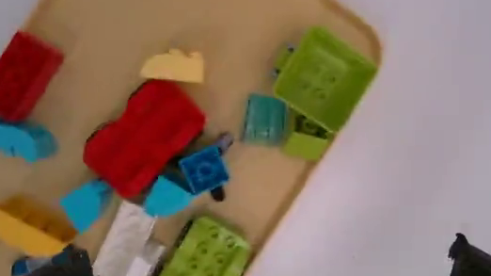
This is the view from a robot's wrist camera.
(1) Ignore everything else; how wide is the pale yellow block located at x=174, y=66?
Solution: Roughly 1.0 in
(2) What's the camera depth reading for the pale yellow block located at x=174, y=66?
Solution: Roughly 11.3 in
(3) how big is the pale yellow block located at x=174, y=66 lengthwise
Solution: Roughly 1.8 in
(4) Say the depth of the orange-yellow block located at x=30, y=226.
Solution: Roughly 11.2 in
